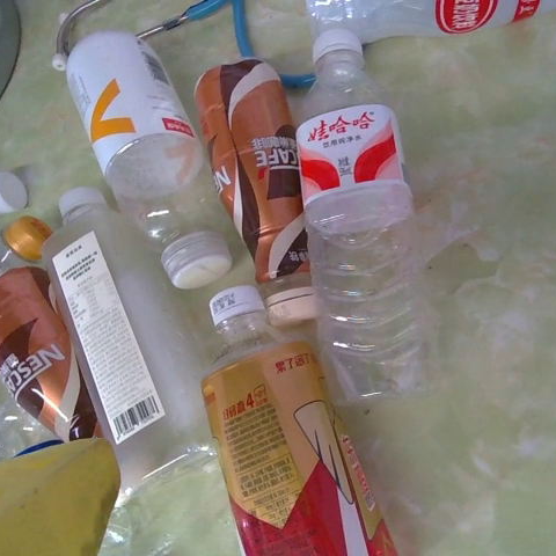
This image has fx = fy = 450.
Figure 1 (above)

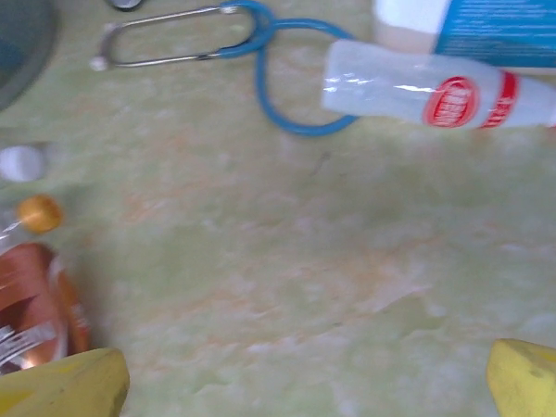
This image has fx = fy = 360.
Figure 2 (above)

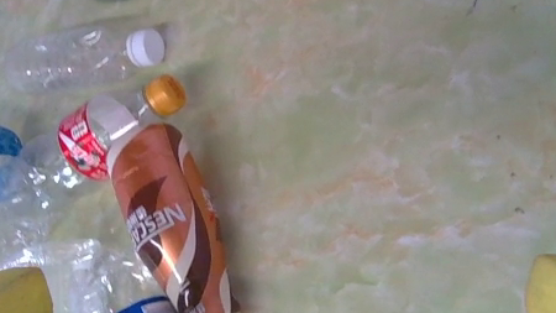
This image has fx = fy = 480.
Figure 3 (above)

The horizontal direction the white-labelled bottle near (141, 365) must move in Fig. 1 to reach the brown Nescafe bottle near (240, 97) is right.
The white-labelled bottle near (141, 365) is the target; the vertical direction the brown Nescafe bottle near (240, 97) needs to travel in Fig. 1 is down.
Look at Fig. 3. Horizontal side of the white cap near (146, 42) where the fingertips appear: right
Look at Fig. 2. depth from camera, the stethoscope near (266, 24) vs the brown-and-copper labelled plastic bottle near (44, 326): farther
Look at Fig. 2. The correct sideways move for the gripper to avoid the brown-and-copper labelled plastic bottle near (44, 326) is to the right.
